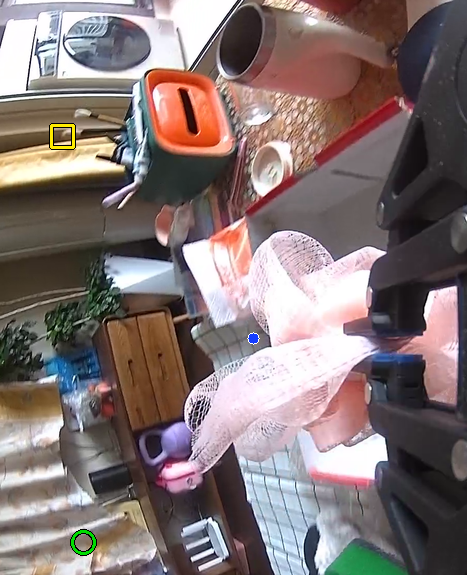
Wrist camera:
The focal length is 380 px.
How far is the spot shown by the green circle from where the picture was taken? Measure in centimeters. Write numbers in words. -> One hundred fifty-one centimetres.
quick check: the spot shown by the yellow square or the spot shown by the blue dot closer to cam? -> The spot shown by the blue dot.
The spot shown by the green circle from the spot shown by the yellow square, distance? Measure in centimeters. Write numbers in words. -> One hundred ninety-three centimetres.
